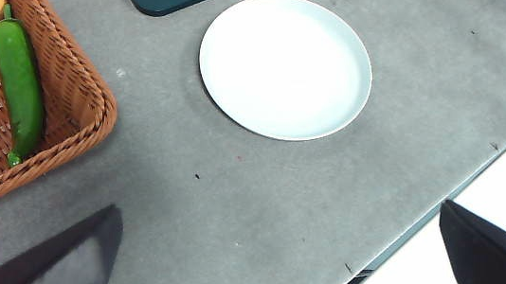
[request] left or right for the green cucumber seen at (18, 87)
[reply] Left
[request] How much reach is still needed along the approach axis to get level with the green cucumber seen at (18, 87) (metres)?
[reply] 0.250 meters
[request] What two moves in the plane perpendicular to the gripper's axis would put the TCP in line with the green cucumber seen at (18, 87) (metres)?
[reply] Left: 0.228 meters, down: 0.040 meters
